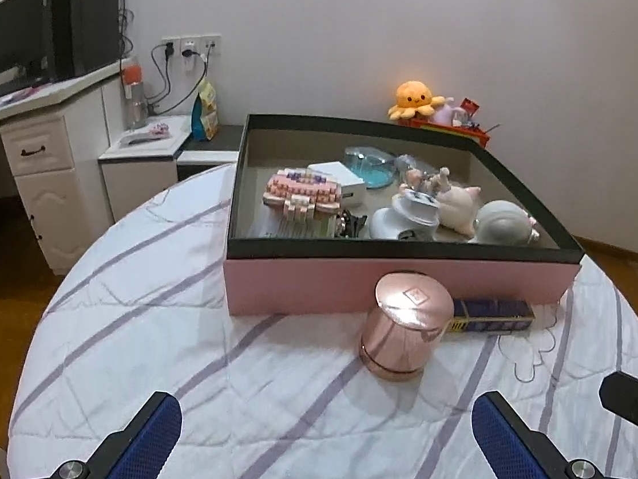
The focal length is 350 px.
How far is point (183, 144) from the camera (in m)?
1.088
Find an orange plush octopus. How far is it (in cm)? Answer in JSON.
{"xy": [412, 98], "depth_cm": 110.3}
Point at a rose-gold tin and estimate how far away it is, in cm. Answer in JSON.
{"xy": [409, 317], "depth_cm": 17.7}
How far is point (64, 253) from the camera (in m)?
1.073
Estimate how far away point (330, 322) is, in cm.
23.0
